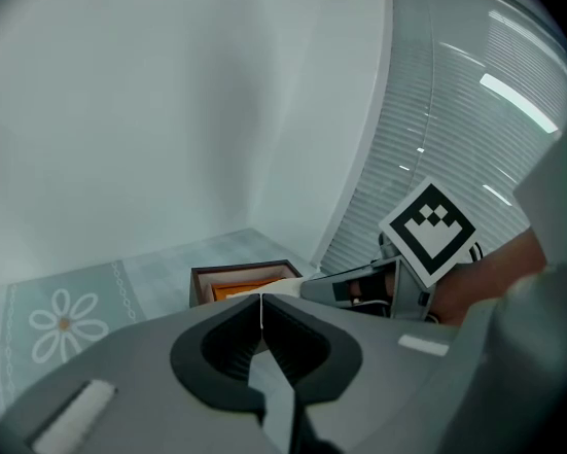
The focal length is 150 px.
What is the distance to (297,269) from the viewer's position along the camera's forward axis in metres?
0.496

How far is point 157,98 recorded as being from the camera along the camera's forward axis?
175mm

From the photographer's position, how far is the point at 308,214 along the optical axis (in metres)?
0.530

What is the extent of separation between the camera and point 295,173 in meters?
0.524

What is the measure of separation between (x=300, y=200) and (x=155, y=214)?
0.433m

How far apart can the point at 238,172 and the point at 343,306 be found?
43.7cm

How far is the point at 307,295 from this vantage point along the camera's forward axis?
0.572ft

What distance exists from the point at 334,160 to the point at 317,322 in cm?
49.2

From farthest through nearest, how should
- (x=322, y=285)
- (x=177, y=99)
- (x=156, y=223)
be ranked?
(x=156, y=223) → (x=177, y=99) → (x=322, y=285)

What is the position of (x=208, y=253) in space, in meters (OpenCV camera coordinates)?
(-0.205, 0.075, 0.394)

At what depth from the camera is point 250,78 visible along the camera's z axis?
1.012 ft

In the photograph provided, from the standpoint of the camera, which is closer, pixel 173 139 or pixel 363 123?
pixel 173 139

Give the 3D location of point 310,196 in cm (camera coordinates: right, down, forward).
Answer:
(9.1, -10.3, 51.5)

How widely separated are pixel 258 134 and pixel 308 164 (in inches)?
7.43

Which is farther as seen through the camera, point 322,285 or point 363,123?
point 363,123

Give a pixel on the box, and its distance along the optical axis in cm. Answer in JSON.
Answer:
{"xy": [242, 273], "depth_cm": 27.1}

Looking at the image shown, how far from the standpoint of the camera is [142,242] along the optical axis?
274 mm

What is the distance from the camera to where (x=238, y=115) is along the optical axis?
0.345m
